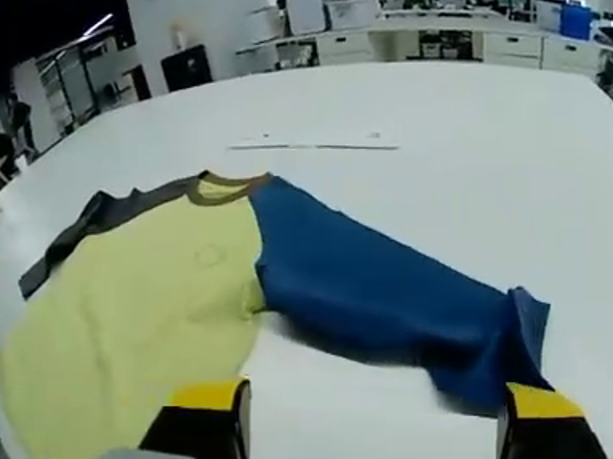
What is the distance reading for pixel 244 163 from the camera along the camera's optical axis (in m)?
0.52

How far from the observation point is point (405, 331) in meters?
0.21

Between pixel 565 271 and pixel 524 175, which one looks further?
pixel 524 175

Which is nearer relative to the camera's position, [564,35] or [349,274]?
[349,274]

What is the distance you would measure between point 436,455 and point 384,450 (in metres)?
0.03

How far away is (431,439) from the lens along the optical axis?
161 mm

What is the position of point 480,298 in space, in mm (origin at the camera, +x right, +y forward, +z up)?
(127, 222, -52)

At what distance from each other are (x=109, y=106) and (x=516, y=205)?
22.496 feet

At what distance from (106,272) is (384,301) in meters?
0.33

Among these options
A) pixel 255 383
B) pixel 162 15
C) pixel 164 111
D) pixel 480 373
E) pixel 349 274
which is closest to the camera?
pixel 480 373

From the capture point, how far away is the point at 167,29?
94.10 inches

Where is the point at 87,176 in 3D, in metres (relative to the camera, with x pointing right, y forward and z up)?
(-0.568, 0.726, 0.131)

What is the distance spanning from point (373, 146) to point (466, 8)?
5.39m

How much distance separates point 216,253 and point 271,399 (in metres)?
0.17

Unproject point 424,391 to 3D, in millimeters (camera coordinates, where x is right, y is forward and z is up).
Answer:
(72, 187, -104)

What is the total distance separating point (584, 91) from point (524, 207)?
1.922 ft

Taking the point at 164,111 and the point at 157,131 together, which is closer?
the point at 157,131

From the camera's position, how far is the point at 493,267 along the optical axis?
250 mm

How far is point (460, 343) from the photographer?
0.19 m

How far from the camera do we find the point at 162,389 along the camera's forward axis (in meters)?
0.23

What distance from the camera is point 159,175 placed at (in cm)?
57.5

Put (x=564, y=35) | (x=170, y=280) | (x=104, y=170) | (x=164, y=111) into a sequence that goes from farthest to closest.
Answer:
(x=564, y=35), (x=164, y=111), (x=104, y=170), (x=170, y=280)

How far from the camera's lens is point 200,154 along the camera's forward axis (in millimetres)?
601
